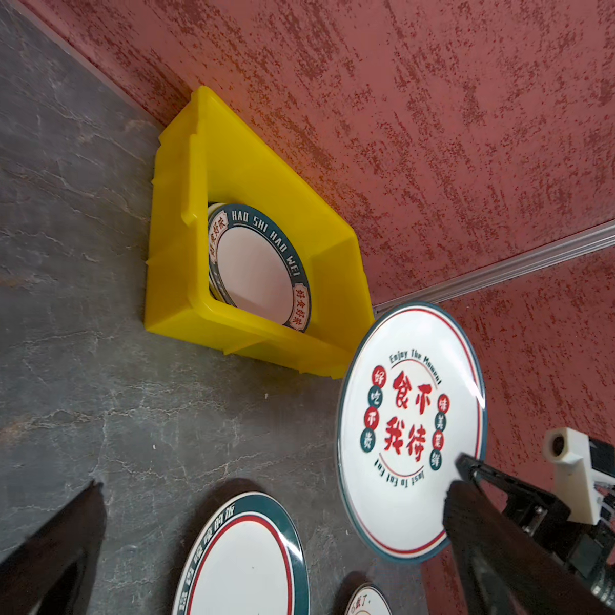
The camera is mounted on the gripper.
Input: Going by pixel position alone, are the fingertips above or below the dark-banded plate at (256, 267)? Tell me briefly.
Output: The fingertips appear below the dark-banded plate at (256, 267) in the photo.
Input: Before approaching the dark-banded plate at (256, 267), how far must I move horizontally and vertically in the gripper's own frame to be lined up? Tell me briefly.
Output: Move the gripper 2.4 centimetres left and 7.4 centimetres down.
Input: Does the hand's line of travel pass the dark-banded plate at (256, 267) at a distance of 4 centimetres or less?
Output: Nope.
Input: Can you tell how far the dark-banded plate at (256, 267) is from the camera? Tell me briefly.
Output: The camera is 45.1 centimetres from the dark-banded plate at (256, 267).
